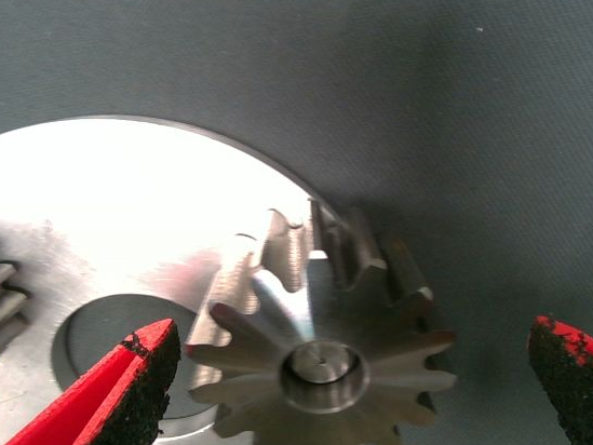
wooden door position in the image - No wooden door visible
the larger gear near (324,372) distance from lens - 8.3 cm
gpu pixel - No gpu visible
